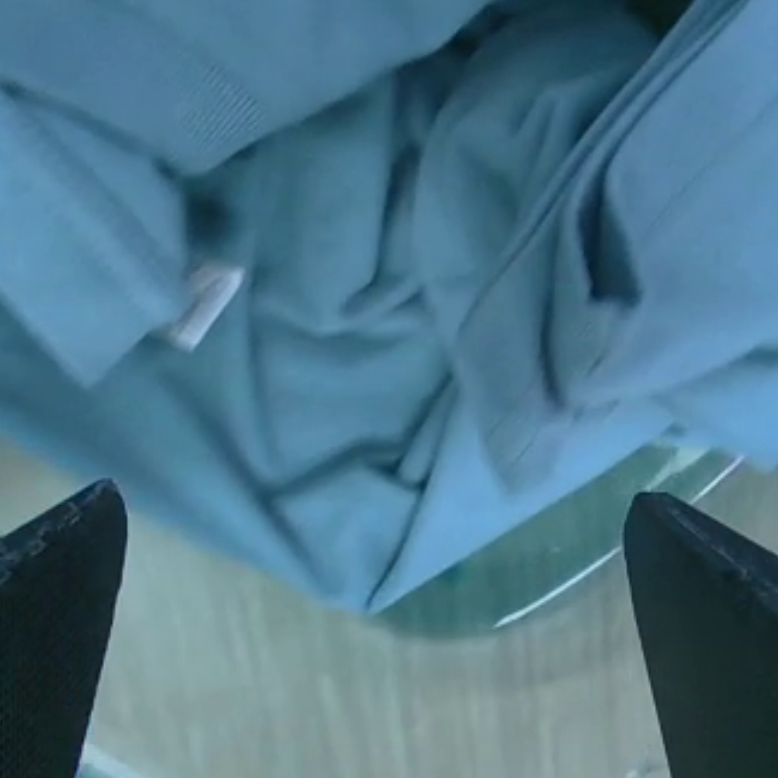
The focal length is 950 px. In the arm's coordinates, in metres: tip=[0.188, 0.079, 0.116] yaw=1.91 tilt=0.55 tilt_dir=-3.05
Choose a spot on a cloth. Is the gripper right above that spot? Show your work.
Cloth: pixel (34, 73)
Going straight down, the gripper lands at: (330, 350)
Offset right in the picture: about -0.053 m
Offset up in the picture: about 0.067 m
Picture right, in the arm's axes = (cos(yaw), sin(yaw)) = (cos(1.91), sin(1.91)) = (-0.333, 0.943)
Picture up, in the arm's axes = (-sin(yaw), cos(yaw)) = (-0.943, -0.333)
Move = offset right * picture right + offset up * picture up = -0.053 * (-0.333, 0.943) + 0.067 * (-0.943, -0.333) = (-0.046, -0.072) m
Target = tip + move = (0.188, 0.079) + (-0.046, -0.072) = (0.142, 0.007) m
Distance to move = sqrt((-0.046)^2 + (-0.072)^2) = 0.085 m
Lined up (within 0.02 m)? 0.085 >= 0.02, so no
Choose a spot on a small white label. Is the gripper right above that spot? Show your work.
Small white label: pixel (212, 279)
Going straight down, the gripper lands at: (330, 350)
Offset right in the picture: about -0.027 m
Offset up in the picture: about 0.025 m
Picture right, in the arm's axes = (cos(yaw), sin(yaw)) = (cos(1.91), sin(1.91)) = (-0.333, 0.943)
Picture up, in the arm's axes = (-sin(yaw), cos(yaw)) = (-0.943, -0.333)
Move = offset right * picture right + offset up * picture up = -0.027 * (-0.333, 0.943) + 0.025 * (-0.943, -0.333) = (-0.015, -0.034) m
Target = tip + move = (0.188, 0.079) + (-0.015, -0.034) = (0.173, 0.045) m
Distance to move = sqrt((-0.015)^2 + (-0.034)^2) = 0.037 m
Lined up (within 0.02 m)? 0.037 >= 0.02, so no
